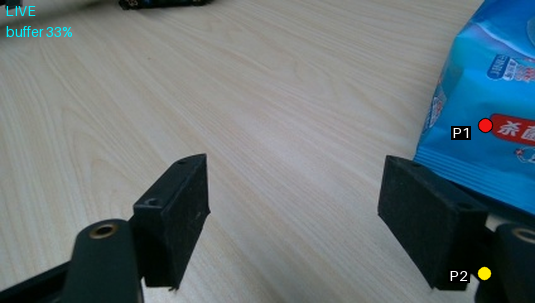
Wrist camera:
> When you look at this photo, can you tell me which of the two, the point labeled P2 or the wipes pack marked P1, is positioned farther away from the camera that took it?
wipes pack marked P1
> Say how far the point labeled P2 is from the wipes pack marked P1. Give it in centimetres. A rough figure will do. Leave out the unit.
9
